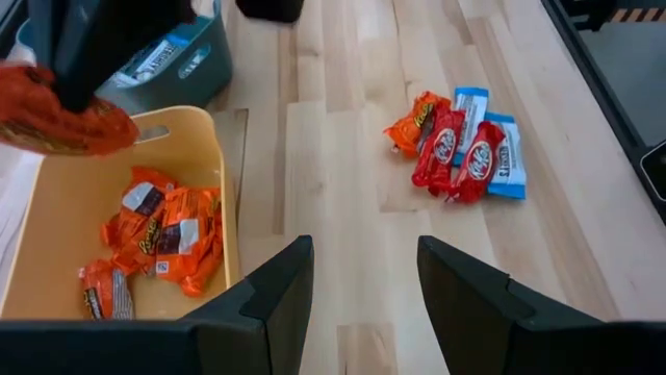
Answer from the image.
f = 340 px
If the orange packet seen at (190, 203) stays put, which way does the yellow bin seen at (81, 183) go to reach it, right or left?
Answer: Right
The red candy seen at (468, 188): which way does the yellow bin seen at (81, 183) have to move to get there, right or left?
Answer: Right
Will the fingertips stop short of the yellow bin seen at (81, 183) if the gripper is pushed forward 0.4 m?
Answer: No
